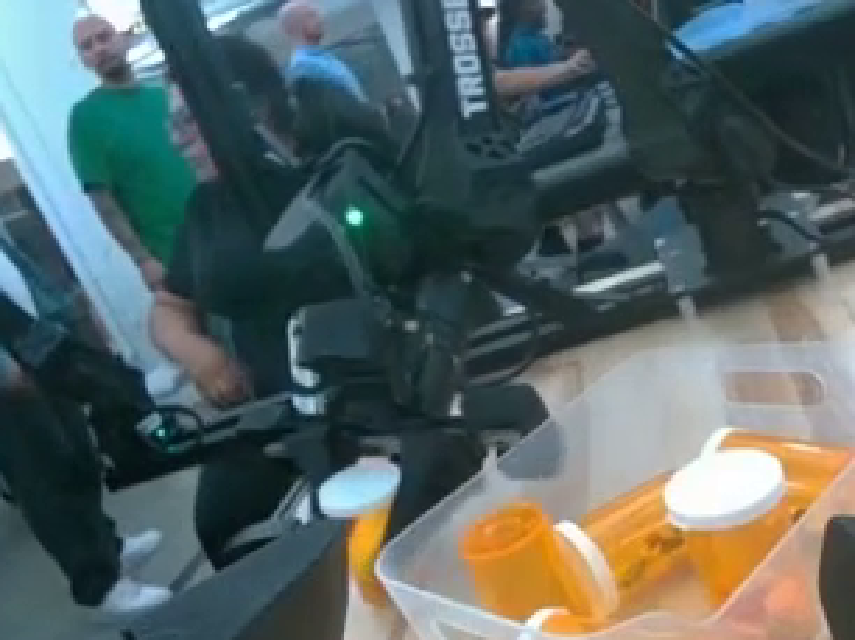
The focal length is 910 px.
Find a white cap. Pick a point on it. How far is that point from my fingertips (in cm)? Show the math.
Where the fingertips would meet: at (591, 555), depth ≈ 10.9 cm
White cap: at (725, 490), depth ≈ 35.5 cm
Forward = object depth - fingertip depth = 35.5 - 10.9 = 24.6 cm
Right of the fingertips ≈ 7.6 cm
Down from the fingertips ≈ 1.6 cm
Distance = sqrt(forward^2 + right^2 + down^2) = sqrt(24.6^2 + 7.6^2 + 1.6^2) = 25.8 cm
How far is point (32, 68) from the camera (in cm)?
352.5
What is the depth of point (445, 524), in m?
0.403
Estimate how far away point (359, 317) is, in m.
0.465
